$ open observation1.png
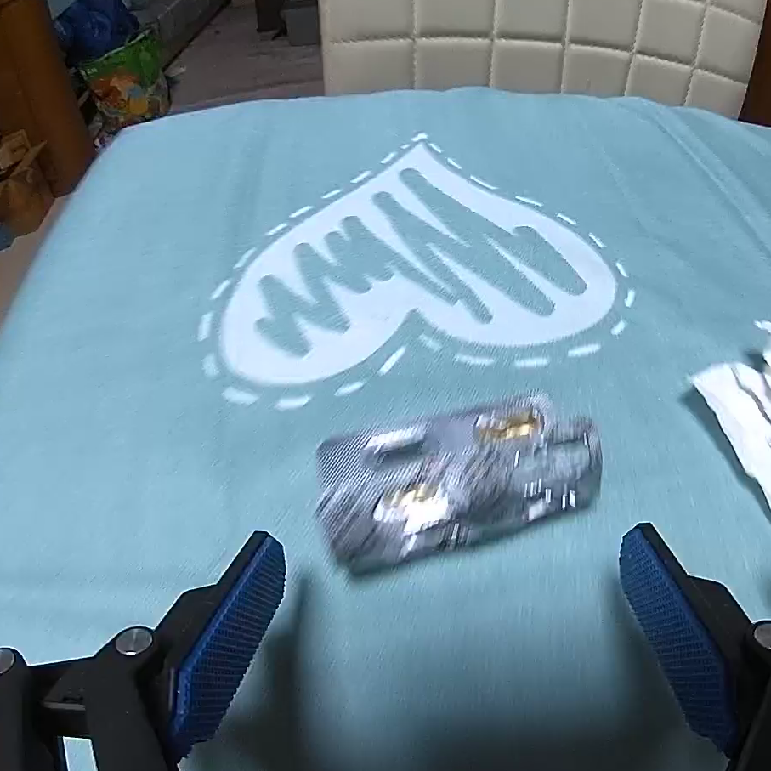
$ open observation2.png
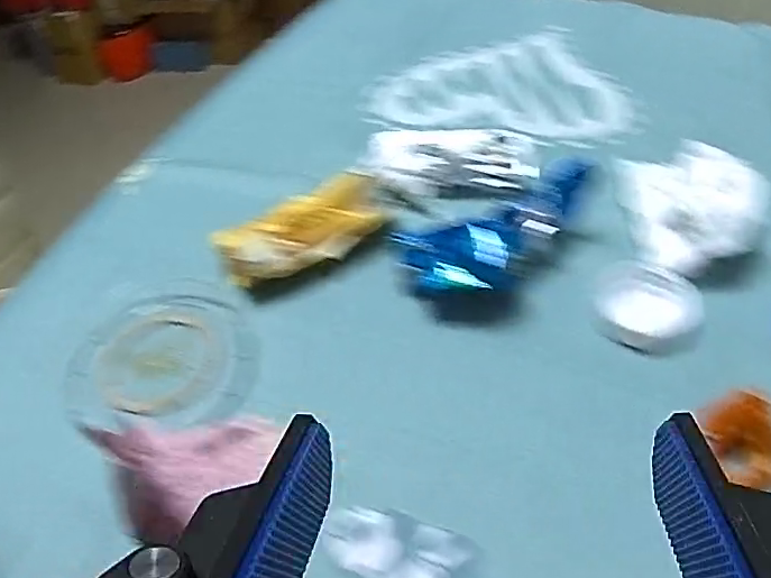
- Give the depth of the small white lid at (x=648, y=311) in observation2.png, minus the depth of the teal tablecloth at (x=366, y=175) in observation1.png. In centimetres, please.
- 4.9 centimeters.
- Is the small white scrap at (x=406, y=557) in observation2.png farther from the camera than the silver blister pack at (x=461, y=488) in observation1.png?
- Yep.
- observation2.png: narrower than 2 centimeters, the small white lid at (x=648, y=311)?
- Nope.
